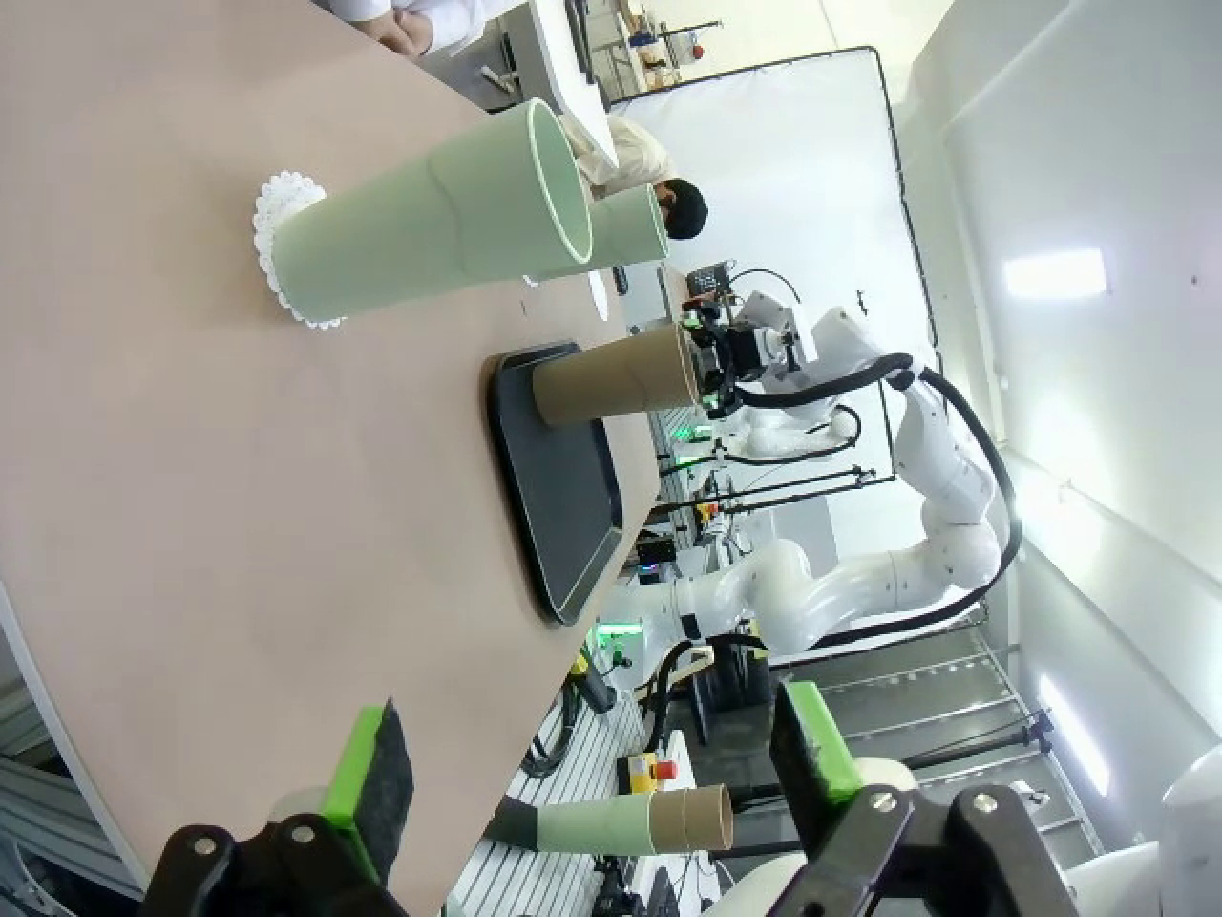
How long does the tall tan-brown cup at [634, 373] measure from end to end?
15.6 centimetres
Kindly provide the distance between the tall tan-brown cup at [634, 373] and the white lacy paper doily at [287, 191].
37.2 centimetres
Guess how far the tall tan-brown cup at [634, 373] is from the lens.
64.7 centimetres
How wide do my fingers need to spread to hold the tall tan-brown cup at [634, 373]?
6.7 centimetres
